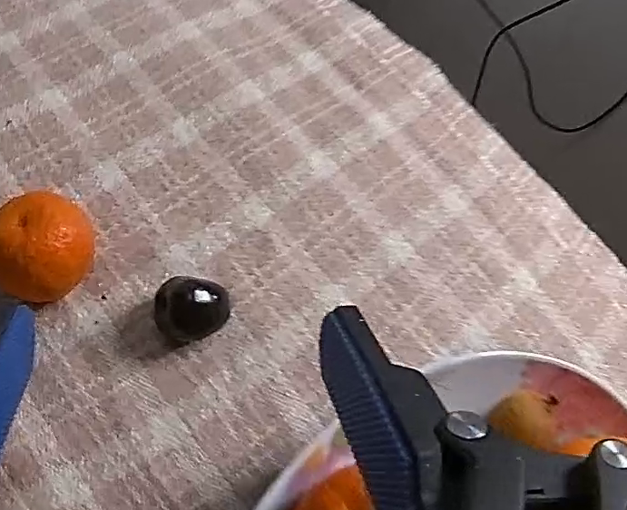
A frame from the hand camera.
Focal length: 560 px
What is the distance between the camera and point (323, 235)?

It's about 22.7 cm away.

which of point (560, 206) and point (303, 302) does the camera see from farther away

Farther: point (560, 206)

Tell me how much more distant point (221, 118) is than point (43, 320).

Just about 5.5 cm.

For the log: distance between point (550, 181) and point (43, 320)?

Close to 55.0 cm.

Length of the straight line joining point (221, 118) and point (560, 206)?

I get 17.6 cm.

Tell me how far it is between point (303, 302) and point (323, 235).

Approximately 3.0 cm.

